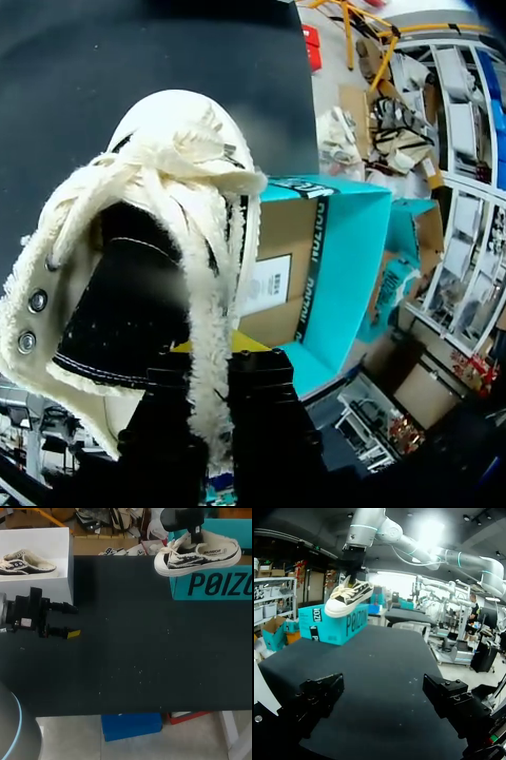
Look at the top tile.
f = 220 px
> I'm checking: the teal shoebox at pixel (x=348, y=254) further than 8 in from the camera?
yes
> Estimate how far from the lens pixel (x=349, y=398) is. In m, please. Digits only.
2.706
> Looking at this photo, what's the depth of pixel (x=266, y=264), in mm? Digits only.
410
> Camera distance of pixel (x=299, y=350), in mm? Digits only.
506
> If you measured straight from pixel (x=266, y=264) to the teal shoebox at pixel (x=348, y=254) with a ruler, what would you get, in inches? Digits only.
6.0
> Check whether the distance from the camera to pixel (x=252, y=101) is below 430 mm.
yes
